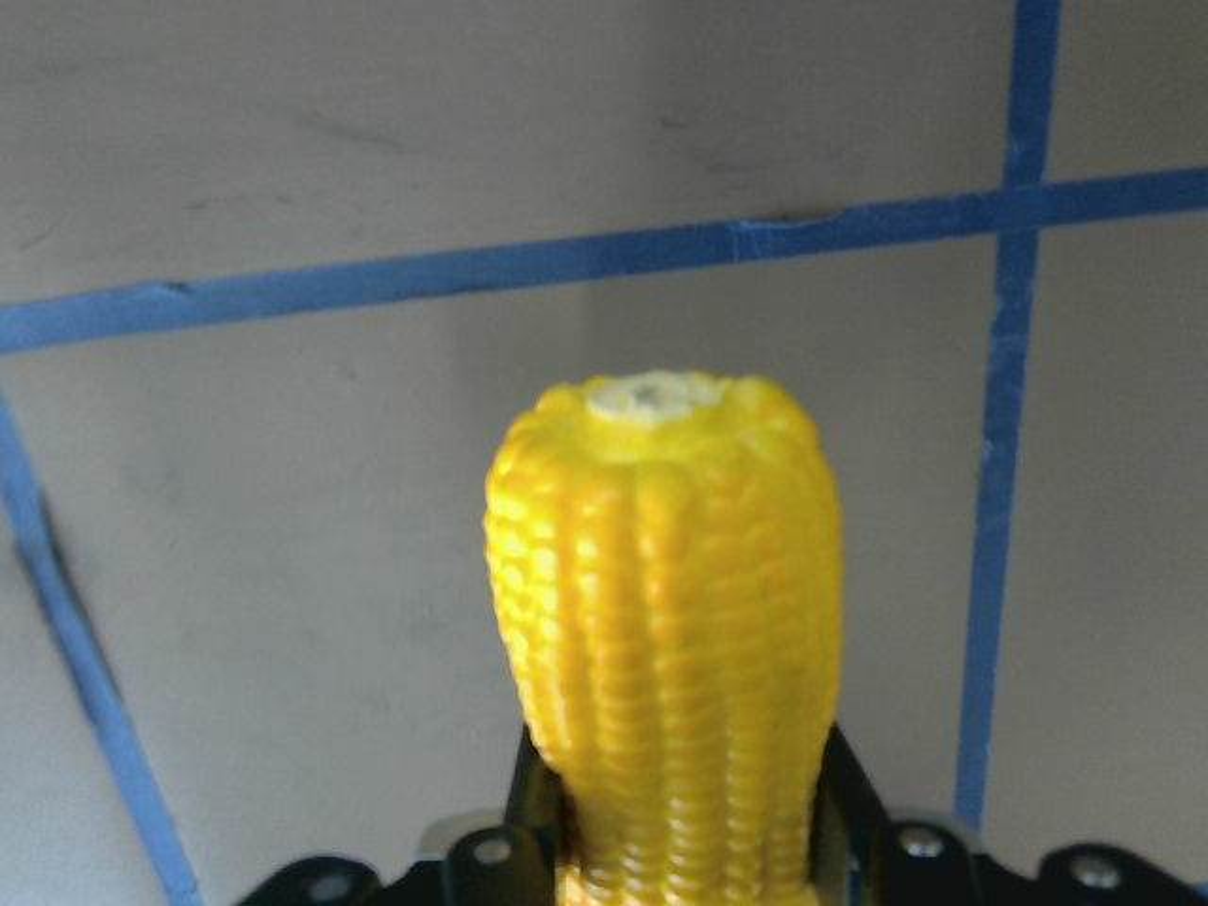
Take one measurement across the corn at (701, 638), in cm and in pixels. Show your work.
Physical size ≈ 5.0 cm
Edges: (503, 638), (840, 638)
Size in pixels = 840 - 503 = 337 px
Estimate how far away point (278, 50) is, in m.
0.172
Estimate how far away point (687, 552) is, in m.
0.113
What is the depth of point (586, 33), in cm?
17.6
